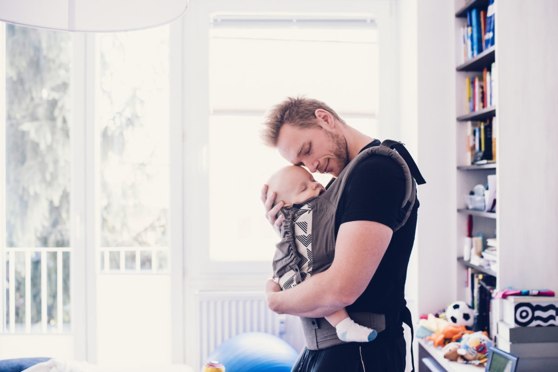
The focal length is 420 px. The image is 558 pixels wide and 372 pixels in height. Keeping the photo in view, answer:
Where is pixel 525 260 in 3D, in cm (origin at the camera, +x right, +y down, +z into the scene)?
(110, 33, 188)

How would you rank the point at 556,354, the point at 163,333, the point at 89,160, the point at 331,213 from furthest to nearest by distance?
1. the point at 163,333
2. the point at 89,160
3. the point at 556,354
4. the point at 331,213

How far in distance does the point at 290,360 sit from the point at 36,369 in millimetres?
1116

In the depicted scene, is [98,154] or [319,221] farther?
[98,154]

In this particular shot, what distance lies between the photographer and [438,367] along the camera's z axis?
2117mm

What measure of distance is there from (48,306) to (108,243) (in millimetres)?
938

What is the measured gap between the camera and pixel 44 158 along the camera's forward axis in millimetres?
2904

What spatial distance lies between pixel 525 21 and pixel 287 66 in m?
1.42

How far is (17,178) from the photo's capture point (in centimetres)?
291

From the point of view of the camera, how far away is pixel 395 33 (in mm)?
2844

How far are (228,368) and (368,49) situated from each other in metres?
2.17

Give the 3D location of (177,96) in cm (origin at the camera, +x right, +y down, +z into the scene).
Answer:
(-67, -59, 279)

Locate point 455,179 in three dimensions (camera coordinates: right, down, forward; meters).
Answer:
(1.03, -0.04, 2.46)

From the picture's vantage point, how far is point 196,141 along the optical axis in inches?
110

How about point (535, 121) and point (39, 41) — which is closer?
point (535, 121)

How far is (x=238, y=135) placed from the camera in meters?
2.85

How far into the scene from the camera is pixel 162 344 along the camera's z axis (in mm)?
3678

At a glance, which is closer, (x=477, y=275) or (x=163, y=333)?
(x=477, y=275)

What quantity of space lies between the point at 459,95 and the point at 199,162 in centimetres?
166

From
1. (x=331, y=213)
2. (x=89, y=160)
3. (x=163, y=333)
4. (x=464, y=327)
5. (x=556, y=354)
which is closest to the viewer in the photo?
(x=331, y=213)

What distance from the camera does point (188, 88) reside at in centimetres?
280

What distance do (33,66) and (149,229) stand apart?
1.39 meters

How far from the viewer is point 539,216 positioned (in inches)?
73.4
